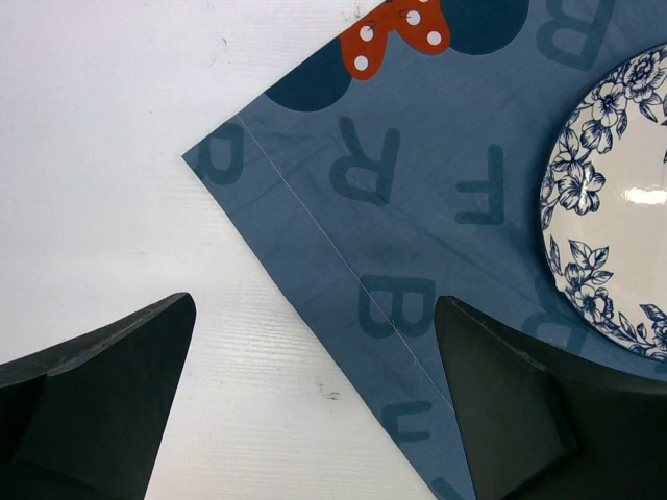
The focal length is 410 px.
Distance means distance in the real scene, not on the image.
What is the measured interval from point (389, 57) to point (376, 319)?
185 mm

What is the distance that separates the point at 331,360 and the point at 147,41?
0.267 m

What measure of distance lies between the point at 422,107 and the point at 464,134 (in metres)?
0.035

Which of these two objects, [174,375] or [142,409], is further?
[174,375]

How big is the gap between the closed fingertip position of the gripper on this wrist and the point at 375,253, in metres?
0.149

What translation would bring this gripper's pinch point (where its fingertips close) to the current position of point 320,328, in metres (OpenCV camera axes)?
(-0.001, 0.036, 0.149)

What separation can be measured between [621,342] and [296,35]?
1.009 feet

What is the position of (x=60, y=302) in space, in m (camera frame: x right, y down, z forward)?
(-0.203, 0.035, 0.304)

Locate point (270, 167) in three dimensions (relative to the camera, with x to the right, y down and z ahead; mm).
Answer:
(-42, -63, 290)

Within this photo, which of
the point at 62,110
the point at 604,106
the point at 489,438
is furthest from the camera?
the point at 62,110

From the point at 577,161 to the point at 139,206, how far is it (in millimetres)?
312

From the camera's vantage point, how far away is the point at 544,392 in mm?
74

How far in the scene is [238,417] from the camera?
307 millimetres

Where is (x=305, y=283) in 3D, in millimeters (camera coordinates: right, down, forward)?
(-17, 20, 296)

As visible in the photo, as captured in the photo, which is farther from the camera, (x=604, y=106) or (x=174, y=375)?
(x=604, y=106)

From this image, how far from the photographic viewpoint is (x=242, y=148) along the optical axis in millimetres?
289

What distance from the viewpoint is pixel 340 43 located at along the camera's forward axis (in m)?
0.284

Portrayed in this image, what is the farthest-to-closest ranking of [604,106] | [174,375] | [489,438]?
1. [604,106]
2. [174,375]
3. [489,438]

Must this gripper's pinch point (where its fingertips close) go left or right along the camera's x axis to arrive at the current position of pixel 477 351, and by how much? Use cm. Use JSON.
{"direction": "right", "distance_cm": 4.5}

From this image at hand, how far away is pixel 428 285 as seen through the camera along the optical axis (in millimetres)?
293

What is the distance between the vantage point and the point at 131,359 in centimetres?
10.3

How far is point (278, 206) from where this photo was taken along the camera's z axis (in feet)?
0.959

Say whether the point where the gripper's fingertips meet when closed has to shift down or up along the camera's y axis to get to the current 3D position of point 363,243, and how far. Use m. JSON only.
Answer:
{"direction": "up", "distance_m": 0.026}

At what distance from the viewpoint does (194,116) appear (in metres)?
0.291

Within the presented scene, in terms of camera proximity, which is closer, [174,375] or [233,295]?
[174,375]

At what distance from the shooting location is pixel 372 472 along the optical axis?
0.307m

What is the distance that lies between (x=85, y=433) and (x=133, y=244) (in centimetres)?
23.8
